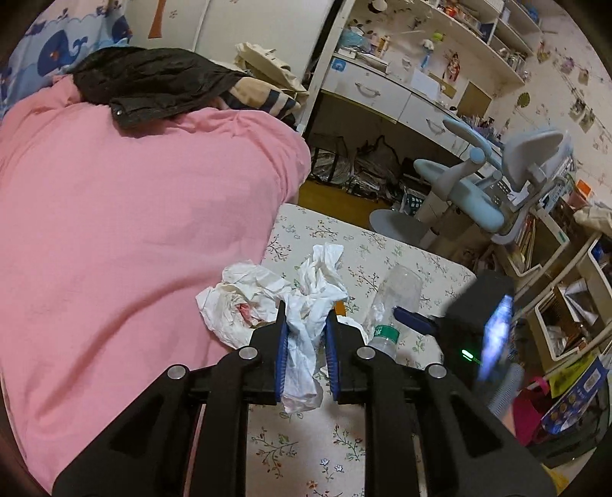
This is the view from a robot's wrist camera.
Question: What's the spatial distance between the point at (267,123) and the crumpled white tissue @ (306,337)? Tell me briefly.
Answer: Approximately 56.6 cm.

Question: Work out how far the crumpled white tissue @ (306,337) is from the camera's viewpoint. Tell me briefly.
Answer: It's 11.0 cm away.

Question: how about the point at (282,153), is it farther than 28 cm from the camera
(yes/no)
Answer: Yes

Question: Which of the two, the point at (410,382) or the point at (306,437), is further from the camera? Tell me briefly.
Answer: the point at (306,437)

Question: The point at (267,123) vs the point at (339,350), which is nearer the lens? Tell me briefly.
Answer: The point at (339,350) is the nearer one.

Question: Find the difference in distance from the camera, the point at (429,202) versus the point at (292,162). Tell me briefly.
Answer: Just about 75.8 cm.

